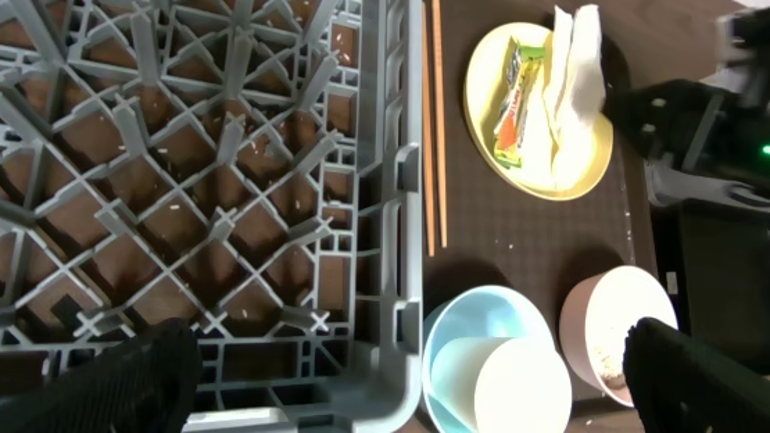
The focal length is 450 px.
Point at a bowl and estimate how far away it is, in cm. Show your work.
Location: (619, 296)
Edge pixels: (583, 379), (645, 271)
Apparent size = sqrt((645 - 583)^2 + (379 - 271)^2) = 125 px
Actual size ≈ 11.4 cm
Distance = focal length * actual size / apparent size = 450 * 11.4 / 125 = 41.0 cm
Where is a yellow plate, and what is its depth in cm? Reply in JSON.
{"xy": [483, 88], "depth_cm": 43.8}
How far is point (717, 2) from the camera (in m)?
0.69
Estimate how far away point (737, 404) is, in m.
0.06
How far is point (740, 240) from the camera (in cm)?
57.3
